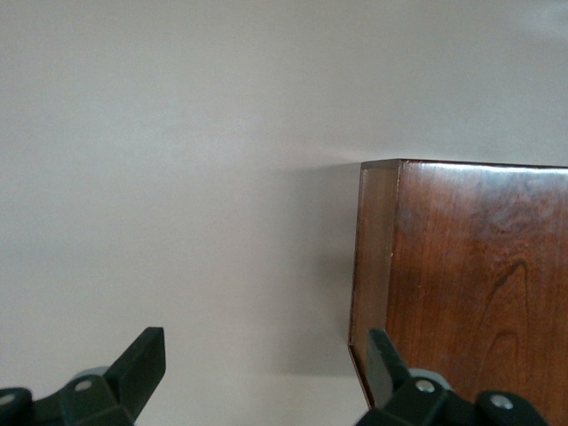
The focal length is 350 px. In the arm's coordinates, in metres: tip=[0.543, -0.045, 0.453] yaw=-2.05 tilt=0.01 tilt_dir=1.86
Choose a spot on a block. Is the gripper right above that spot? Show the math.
Block: pixel (460, 272)
Where the gripper would land: (283, 227)
Offset right in the image ≈ 0.218 m
Offset up in the image ≈ -0.034 m
Image right, in the arm's axes = (cos(yaw), sin(yaw)) = (cos(-2.05), sin(-2.05)) = (-0.461, -0.887)
Image up, in the arm's axes = (-sin(yaw), cos(yaw)) = (0.887, -0.461)
Move = offset right × image right + offset up × image up = 0.218 × (-0.461, -0.887) + (-0.034) × (0.887, -0.461) = (-0.131, -0.178) m
Target = tip + move = (0.543, -0.045) + (-0.131, -0.178) = (0.412, -0.223) m
Length of the move = √((-0.131)² + (-0.178)²) = 0.221 m
Lined up (within 0.02 m)? 0.221 ≥ 0.02, so no
